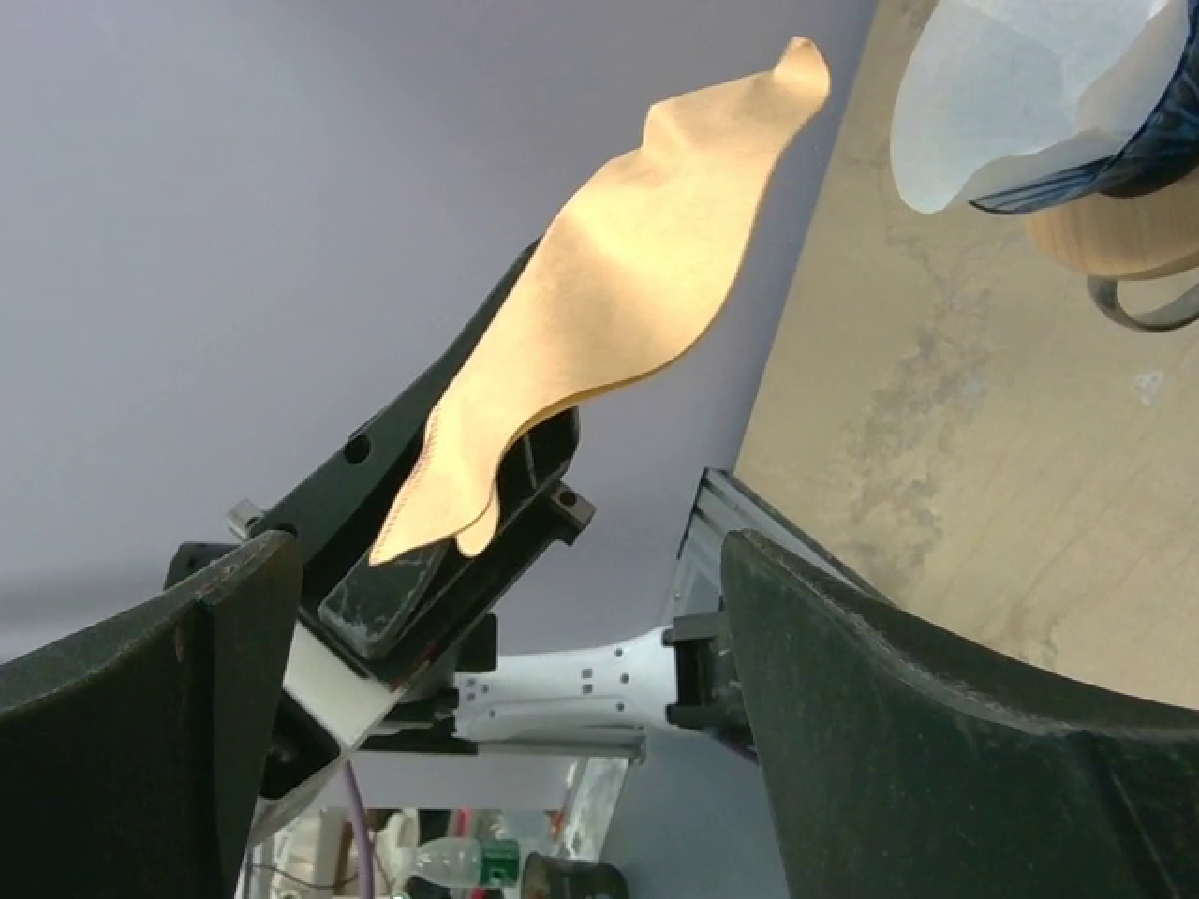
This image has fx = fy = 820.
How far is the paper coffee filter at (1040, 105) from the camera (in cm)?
30.3
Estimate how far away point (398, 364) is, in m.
0.687
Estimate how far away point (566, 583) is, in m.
0.820
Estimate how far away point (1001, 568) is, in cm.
46.4
